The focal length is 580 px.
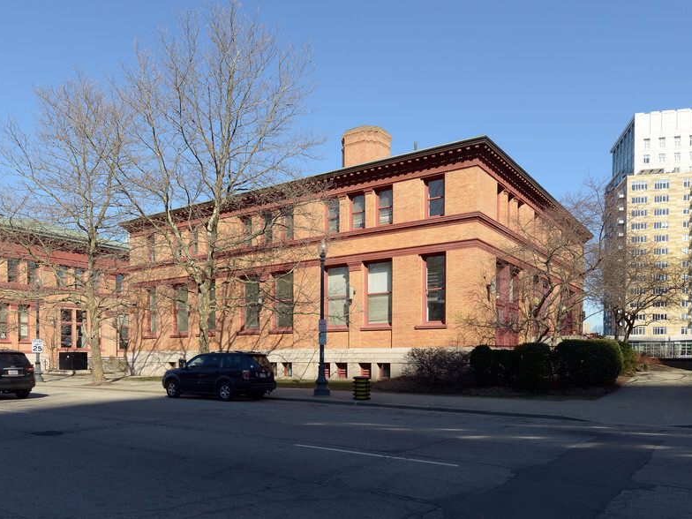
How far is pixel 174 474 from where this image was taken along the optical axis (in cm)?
846

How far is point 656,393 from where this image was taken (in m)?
21.9

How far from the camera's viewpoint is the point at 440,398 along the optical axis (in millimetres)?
20344

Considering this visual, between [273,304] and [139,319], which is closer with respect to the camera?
[273,304]

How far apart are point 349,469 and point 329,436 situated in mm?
3309

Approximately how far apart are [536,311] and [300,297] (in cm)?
1206

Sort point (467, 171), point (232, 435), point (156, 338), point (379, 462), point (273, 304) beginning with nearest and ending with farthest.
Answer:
point (379, 462) → point (232, 435) → point (467, 171) → point (273, 304) → point (156, 338)

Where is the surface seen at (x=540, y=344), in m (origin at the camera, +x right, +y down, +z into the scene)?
(7.39, 3.23, 21.89)

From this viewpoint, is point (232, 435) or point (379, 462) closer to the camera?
point (379, 462)

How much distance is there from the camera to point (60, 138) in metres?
28.0

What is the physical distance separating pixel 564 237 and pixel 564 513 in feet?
68.2

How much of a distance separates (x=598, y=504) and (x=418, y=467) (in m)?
2.75

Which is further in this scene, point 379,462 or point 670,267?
point 670,267

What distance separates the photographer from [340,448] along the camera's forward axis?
10.6 meters

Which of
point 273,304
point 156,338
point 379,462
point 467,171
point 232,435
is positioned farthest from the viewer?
point 156,338

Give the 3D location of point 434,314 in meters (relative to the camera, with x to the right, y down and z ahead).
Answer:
(4.17, 2.59, 27.10)

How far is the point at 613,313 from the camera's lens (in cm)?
4112

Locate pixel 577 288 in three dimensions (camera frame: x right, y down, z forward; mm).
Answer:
(13760, 1702, 34251)

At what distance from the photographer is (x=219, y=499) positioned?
23.3 feet

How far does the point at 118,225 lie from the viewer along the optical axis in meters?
29.9

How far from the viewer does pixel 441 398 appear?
2034 centimetres

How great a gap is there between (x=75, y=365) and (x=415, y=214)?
30.2 metres

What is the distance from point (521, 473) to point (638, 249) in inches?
1323
